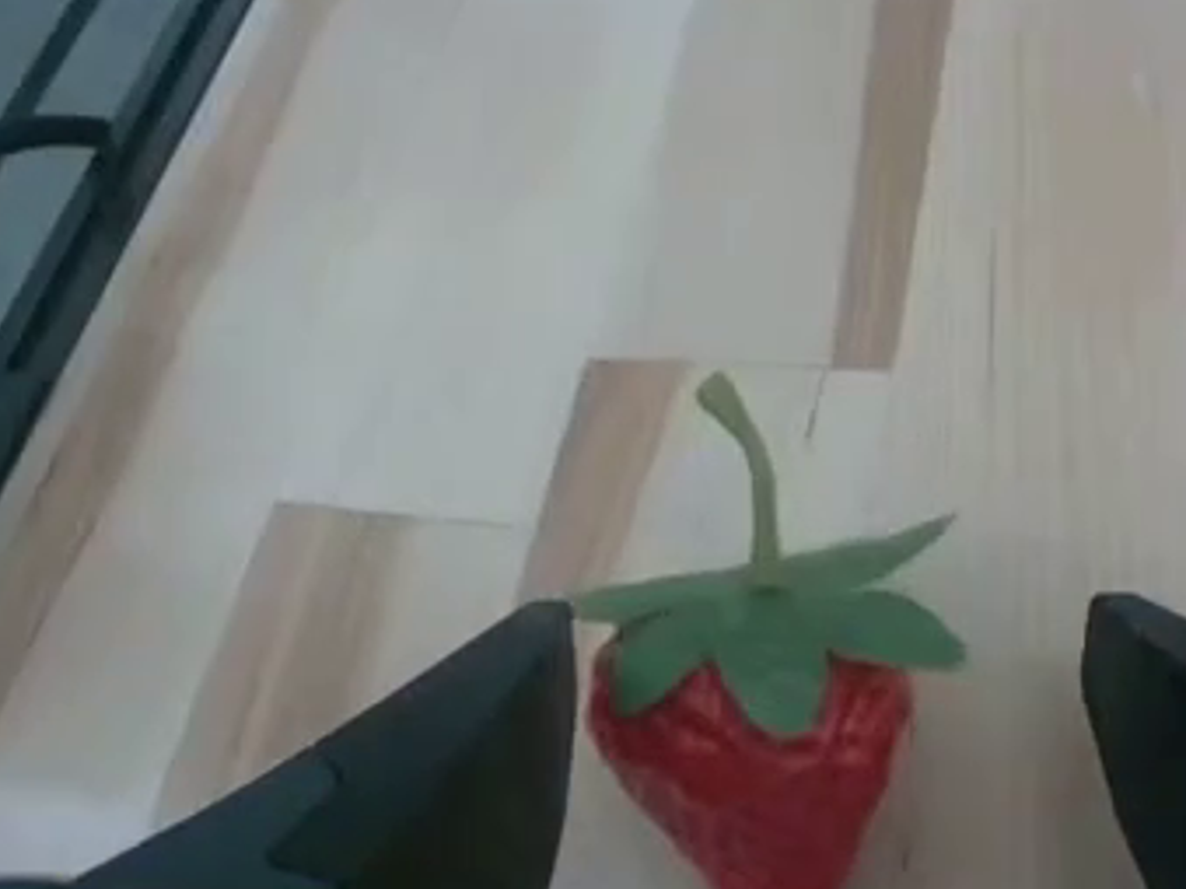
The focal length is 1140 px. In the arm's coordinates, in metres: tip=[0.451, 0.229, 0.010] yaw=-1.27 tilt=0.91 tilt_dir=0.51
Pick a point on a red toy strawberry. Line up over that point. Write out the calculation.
Red toy strawberry: pixel (757, 789)
Where the gripper would land: (835, 637)
Gap right in the image ≈ -0.006 m
Gap up in the image ≈ -0.016 m
Image right, in the arm's axes = (cos(yaw), sin(yaw)) = (cos(-1.27), sin(-1.27)) = (0.296, -0.955)
Image up, in the arm's axes = (-sin(yaw), cos(yaw)) = (0.955, 0.296)
Move = gap right * image right + gap up * image up = -0.006 * (0.296, -0.955) + (-0.016) * (0.955, 0.296) = (-0.017, 0.001) m
Target = tip + move = (0.451, 0.229) + (-0.017, 0.001) = (0.434, 0.230) m
Length of the move = sqrt((-0.017)^2 + 0.001^2) = 0.017 m
Lined up already (within 0.02 m)? 0.017 < 0.02, so yes
